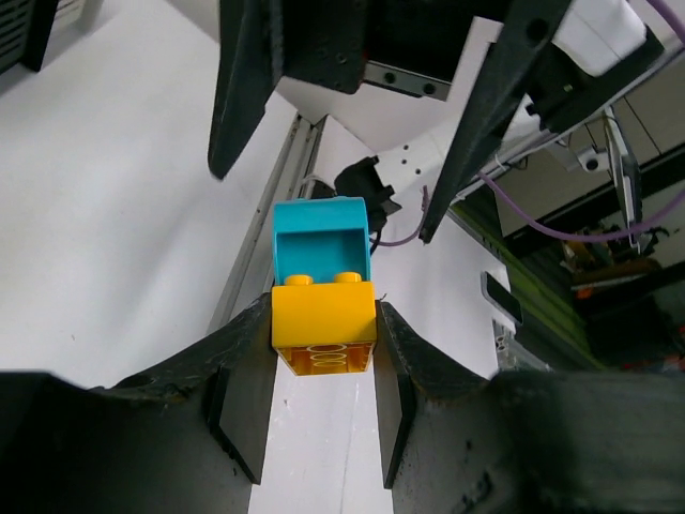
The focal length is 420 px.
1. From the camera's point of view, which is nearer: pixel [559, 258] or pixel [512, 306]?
pixel [512, 306]
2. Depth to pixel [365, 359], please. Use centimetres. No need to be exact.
15 centimetres
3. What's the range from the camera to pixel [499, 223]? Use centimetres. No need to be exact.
378 centimetres
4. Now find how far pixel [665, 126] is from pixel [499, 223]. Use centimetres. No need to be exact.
137 centimetres
